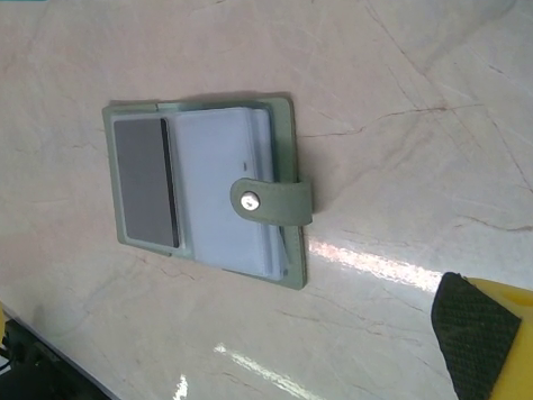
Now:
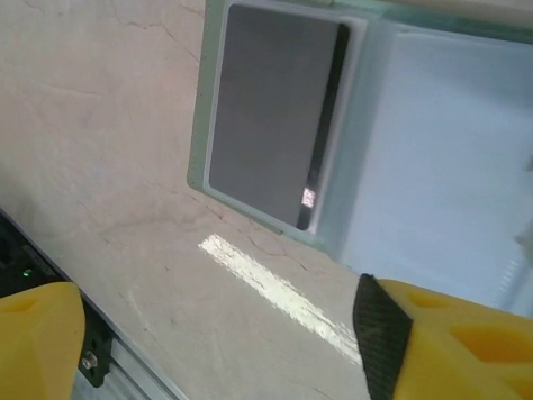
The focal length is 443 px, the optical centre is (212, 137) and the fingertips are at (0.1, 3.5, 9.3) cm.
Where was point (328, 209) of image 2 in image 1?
[185, 228]
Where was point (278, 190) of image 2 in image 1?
[161, 225]
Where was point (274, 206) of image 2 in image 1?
[162, 237]
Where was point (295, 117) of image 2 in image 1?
[156, 176]
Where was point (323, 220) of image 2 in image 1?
[186, 237]
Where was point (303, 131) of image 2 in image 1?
[161, 183]
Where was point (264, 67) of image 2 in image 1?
[136, 153]
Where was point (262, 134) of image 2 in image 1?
[144, 192]
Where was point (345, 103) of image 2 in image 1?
[173, 161]
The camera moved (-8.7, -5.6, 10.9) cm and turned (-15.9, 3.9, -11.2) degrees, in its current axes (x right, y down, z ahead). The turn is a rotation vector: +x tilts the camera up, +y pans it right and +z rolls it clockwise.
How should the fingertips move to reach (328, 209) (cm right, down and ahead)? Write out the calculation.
In image 1: (185, 228)
Lens distortion: small
Without the rotation = (185, 228) rotated by (15.9, -3.9, 11.2) degrees = (150, 95)
Shift in x = 150 - 328 = -178 px
Pixels from centre = 150 - 212 = -62 px
Depth = (focal length × move right - pixels from centre × move ahead) / shift = (443 × (-8.7) - (-62) × 10.9) / (-178) = (-3854.1 - (-675.8)) / (-178) = -3178.3 / (-178) = 17.9 cm
Right of the camera = (x - centre x) × depth / focal length = (328 - 212) × 17.9 / 443 = 4.7 cm
Down from the camera = (y - centre y) × depth / focal length = (209 - 137) × 17.9 / 443 = 2.9 cm
Offset = (right, down, depth) - fingertips = (4.7, 2.9, 17.9) - (0.1, 3.5, 9.3) = (4.6, -0.6, 8.6) cm
Would closing now pinch that exact spot? no
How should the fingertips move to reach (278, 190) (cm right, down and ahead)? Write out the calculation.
In image 1: (161, 225)
Lens distortion: small
Without the rotation = (161, 225) rotated by (15.9, -3.9, 11.2) degrees = (127, 87)
Shift in x = 127 - 278 = -151 px
Pixels from centre = 127 - 212 = -85 px
Depth = (focal length × move right - pixels from centre × move ahead) / shift = (443 × (-8.7) - (-85) × 10.9) / (-151) = (-3854.1 - (-926.5)) / (-151) = -2927.6 / (-151) = 19.4 cm
Right of the camera = (x - centre x) × depth / focal length = (278 - 212) × 19.4 / 443 = 2.9 cm
Down from the camera = (y - centre y) × depth / focal length = (190 - 137) × 19.4 / 443 = 2.3 cm
Offset = (right, down, depth) - fingertips = (2.9, 2.3, 19.4) - (0.1, 3.5, 9.3) = (2.8, -1.2, 10.1) cm
Would closing now pinch that exact spot? no
